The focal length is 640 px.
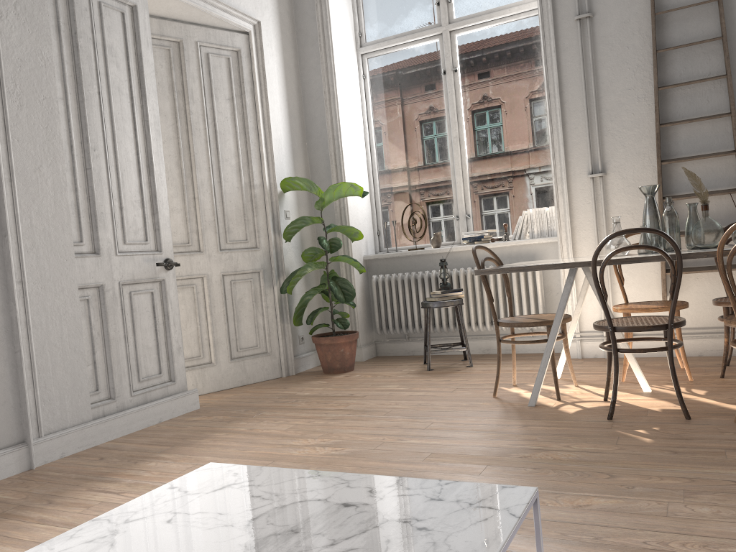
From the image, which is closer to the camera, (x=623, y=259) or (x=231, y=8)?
(x=623, y=259)

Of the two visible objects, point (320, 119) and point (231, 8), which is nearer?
point (231, 8)

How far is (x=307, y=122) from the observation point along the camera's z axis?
5797mm

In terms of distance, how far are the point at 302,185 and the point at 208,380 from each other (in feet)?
5.72

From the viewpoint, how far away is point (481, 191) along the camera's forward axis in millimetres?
5634

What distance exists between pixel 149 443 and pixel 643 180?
3725 millimetres

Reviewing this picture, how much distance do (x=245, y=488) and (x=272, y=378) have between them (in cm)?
379

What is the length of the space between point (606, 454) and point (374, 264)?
351cm

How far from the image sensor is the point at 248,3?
203 inches

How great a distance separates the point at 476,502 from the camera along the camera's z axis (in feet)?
4.04

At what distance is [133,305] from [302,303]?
62.5 inches

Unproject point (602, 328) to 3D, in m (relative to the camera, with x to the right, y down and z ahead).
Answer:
(1.17, 0.24, 3.19)

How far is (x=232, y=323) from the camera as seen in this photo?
196 inches

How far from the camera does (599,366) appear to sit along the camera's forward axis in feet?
14.7

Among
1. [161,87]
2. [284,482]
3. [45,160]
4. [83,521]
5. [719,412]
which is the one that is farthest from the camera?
[161,87]

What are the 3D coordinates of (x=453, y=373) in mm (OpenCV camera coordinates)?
(630, 679, 4711)

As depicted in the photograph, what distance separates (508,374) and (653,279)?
1.27 metres

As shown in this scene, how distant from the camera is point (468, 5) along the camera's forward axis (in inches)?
219

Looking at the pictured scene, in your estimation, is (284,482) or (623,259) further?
(623,259)

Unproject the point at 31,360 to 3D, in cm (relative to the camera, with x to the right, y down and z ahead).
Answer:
(-172, 40, 326)

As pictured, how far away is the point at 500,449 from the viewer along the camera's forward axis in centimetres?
281

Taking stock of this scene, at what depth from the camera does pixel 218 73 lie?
4.99 meters

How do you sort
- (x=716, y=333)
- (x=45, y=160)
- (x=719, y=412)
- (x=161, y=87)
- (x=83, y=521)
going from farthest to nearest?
(x=161, y=87)
(x=716, y=333)
(x=45, y=160)
(x=719, y=412)
(x=83, y=521)
